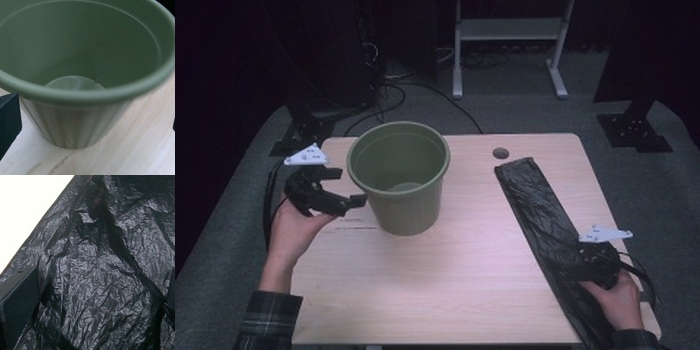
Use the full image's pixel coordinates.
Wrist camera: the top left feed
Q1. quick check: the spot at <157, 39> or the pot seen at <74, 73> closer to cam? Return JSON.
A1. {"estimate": "spot at <157, 39>"}

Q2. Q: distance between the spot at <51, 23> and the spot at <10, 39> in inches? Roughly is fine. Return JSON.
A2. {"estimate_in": 3}

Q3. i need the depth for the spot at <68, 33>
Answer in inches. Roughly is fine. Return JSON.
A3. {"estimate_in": 11}

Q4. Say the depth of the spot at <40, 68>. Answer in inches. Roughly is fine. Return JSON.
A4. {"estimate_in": 12}

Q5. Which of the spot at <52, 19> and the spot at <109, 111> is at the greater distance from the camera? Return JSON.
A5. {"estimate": "spot at <52, 19>"}

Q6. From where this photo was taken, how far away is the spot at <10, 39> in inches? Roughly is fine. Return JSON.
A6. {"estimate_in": 9}

